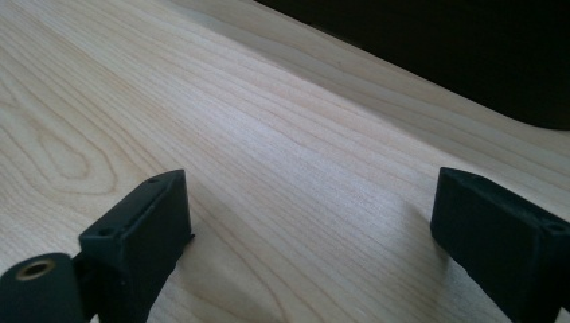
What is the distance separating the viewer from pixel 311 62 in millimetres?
139

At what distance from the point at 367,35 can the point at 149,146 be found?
0.11m

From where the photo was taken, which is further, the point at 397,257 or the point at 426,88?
the point at 426,88

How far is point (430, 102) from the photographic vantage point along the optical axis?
12.7 centimetres

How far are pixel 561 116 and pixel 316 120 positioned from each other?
9.3 centimetres

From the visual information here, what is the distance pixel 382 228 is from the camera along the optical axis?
10.2 centimetres

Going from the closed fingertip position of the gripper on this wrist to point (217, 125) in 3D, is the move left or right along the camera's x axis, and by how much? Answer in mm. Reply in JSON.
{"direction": "left", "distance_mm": 37}

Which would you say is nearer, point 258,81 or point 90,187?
point 90,187

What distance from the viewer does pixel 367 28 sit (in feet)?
0.43

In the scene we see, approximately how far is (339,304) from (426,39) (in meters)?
0.11

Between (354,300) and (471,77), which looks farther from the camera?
(471,77)

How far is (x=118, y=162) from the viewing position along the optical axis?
11.6cm

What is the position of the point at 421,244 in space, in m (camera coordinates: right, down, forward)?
(0.047, 0.028, 0.099)

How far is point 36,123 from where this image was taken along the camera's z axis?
12.5cm

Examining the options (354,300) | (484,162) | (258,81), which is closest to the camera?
(354,300)

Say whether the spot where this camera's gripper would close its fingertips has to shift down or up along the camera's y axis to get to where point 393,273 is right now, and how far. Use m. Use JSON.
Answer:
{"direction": "down", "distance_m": 0.030}

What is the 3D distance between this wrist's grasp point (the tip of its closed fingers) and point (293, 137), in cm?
1.8

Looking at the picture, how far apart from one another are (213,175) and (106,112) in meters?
0.06

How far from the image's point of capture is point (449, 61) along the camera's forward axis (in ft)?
0.39

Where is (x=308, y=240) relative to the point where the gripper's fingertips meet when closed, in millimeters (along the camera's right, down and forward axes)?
(-1, 21, -12)

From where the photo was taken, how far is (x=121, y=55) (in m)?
0.14

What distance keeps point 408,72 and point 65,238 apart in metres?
0.15

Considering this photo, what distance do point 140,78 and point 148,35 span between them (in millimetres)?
30

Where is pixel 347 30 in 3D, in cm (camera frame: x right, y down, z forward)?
(3.0, -6.3, 14.0)

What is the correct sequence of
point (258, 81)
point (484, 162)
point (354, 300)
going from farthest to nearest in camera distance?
point (258, 81) > point (484, 162) > point (354, 300)

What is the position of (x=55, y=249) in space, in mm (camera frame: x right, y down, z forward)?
(-80, 31, 101)

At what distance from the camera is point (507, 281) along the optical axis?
63 millimetres
